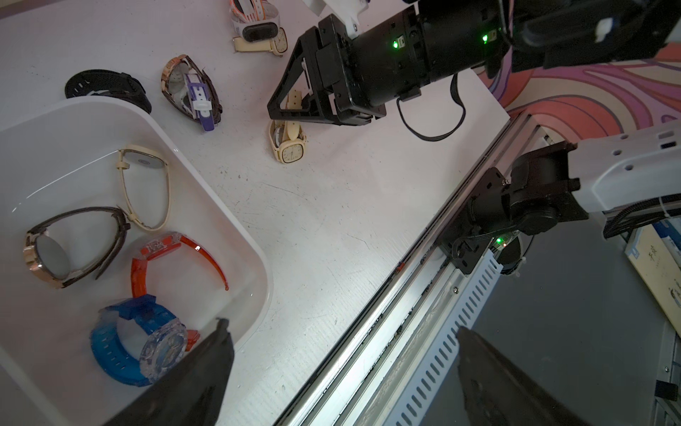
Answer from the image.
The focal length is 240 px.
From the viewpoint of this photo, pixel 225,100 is 31.3 cm away.
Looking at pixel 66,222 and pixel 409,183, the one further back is pixel 409,183.
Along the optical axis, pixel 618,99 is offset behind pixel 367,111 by 20.9 cm.
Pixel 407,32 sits 18.8 cm from the camera.
